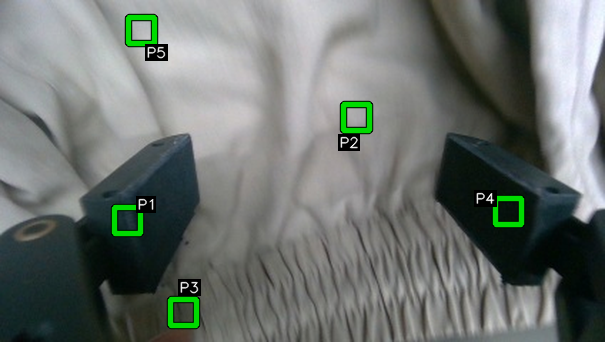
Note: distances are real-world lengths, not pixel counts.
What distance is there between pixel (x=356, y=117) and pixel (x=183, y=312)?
Approximately 4.2 in
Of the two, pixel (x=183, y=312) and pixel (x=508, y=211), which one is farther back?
Pixel (x=183, y=312)
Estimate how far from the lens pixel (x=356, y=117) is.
Approximately 5.0 in
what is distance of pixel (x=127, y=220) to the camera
Approximately 2.4 in
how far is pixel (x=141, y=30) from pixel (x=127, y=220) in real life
Approximately 3.7 in
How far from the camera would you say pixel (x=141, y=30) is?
Approximately 4.9 in
